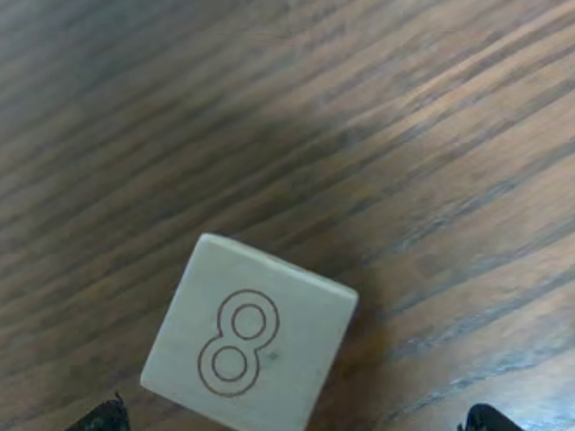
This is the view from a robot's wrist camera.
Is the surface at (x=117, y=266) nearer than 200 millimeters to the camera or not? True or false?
True
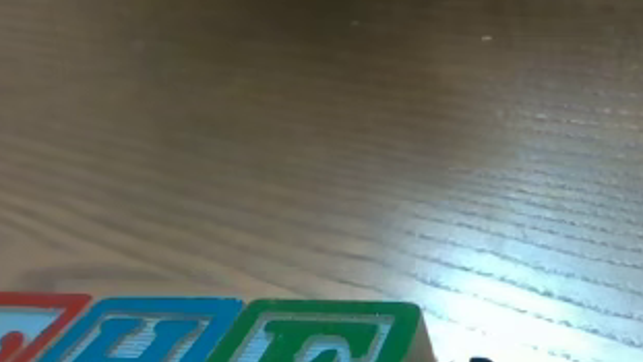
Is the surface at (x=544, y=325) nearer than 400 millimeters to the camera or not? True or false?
True
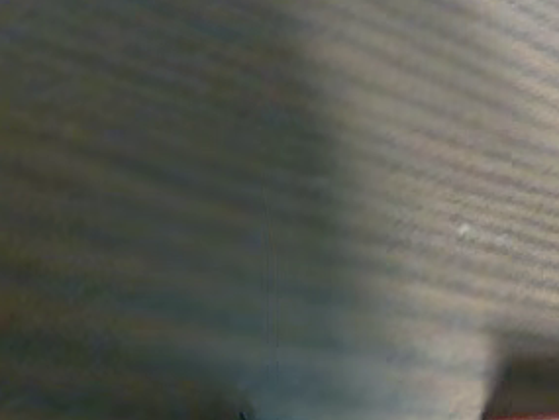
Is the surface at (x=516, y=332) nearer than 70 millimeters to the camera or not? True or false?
False
